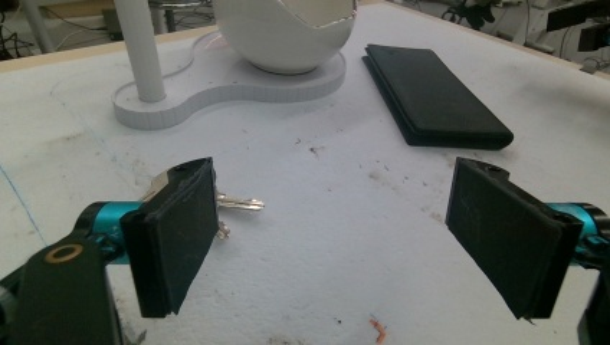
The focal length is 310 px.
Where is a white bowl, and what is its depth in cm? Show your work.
Location: (288, 32)
Opposite edges: (226, 37), (347, 37)
Size in the image = 347 - 226 = 121 px
Real size ≈ 11.0 cm
Depth = focal length * real size / size in the image = 310 * 11.0 / 121 = 28.2 cm
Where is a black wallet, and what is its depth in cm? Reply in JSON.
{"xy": [432, 97], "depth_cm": 30.3}
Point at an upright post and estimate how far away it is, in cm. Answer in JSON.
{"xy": [140, 51], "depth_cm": 22.1}
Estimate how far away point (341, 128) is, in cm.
27.6
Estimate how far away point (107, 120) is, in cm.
24.2
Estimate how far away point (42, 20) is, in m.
1.36
